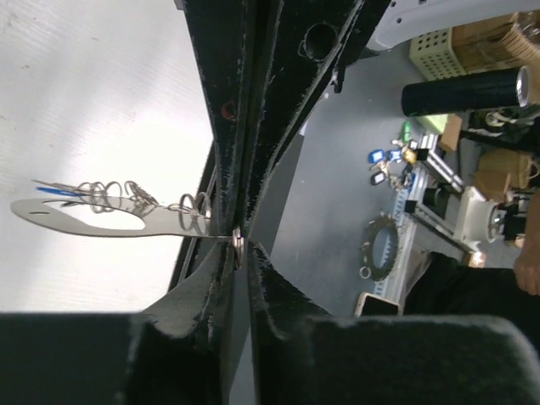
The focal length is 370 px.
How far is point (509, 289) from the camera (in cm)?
87.6
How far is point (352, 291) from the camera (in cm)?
70.9
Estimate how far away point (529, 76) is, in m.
0.64
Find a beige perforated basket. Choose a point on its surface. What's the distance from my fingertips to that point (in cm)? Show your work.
Where the fingertips would meet: at (241, 250), depth ≈ 14.9 cm
Beige perforated basket: at (434, 59), depth ≈ 73.8 cm
Ahead = object depth - fingertip depth = 73.8 - 14.9 = 58.9 cm
Right of the fingertips ≈ 38.4 cm
Down from the fingertips ≈ -31.3 cm
Total distance = √(ahead² + right² + down²) = √(58.9² + 38.4² + (-31.3)²) = 77.0 cm
